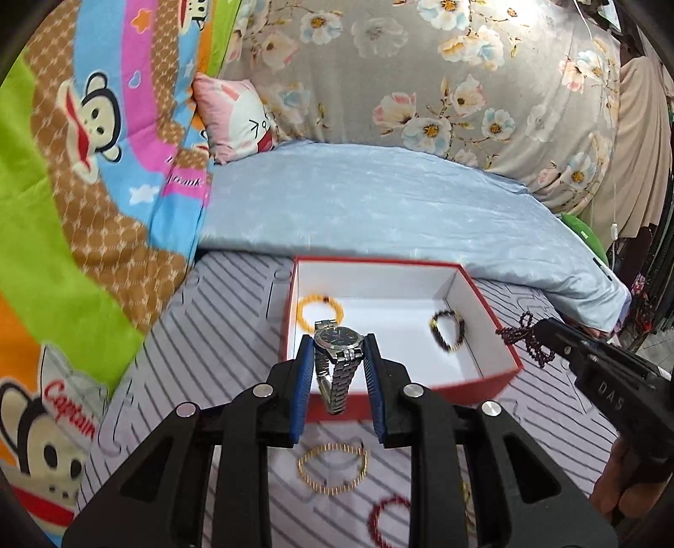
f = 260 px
Which one is more in the foreground, the striped grey mat @ (x=219, y=337) or the silver watch @ (x=337, y=363)?
the silver watch
At what distance from the camera does the red box @ (x=466, y=307) appear?
31.3cm
Range to the blue quilt @ (x=379, y=202)?
56.8cm
Between the spot at pixel (x=274, y=235) and the spot at pixel (x=465, y=73), how much farther out is the latter?
31.5cm
How far is the spot at pixel (x=402, y=83) from me, looking through this camera?
80.6cm
Range to the spot at pixel (x=158, y=257)?
35.3cm
Which one is less deep in the scene, the spot at pixel (x=370, y=481) or the spot at pixel (x=299, y=194)?
the spot at pixel (x=370, y=481)
camera to the spot at pixel (x=218, y=66) distance pls
65.0cm
